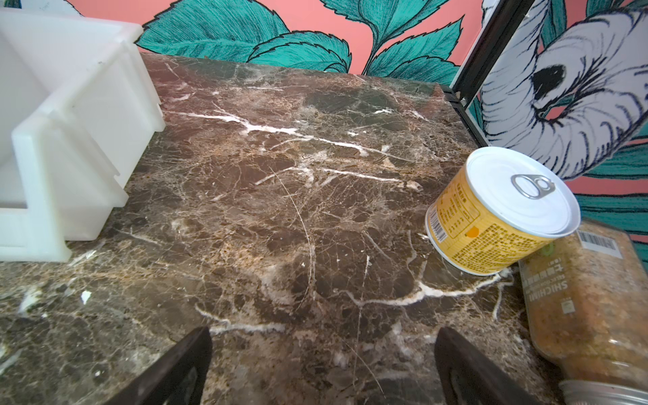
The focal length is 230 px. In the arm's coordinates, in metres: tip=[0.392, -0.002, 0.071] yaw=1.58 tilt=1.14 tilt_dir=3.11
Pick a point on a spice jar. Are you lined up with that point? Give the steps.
Spice jar: pixel (589, 308)
Where the gripper would land, going straight down: (309, 361)
Offset right in the picture ≈ 0.158 m
Offset up in the picture ≈ 0.021 m
Picture right, in the arm's axes = (cos(yaw), sin(yaw)) = (cos(1.58), sin(1.58)) = (-0.009, 1.000)
Picture up, in the arm's axes = (-sin(yaw), cos(yaw)) = (-1.000, -0.009)
Move = offset right * picture right + offset up * picture up = 0.158 * (-0.009, 1.000) + 0.021 * (-1.000, -0.009) = (-0.022, 0.158) m
Goal = tip + move = (0.392, -0.002) + (-0.022, 0.158) = (0.370, 0.156) m
Length of the move = sqrt((-0.022)^2 + 0.158^2) = 0.160 m
Lined up (within 0.02 m)? 0.160 >= 0.02, so no
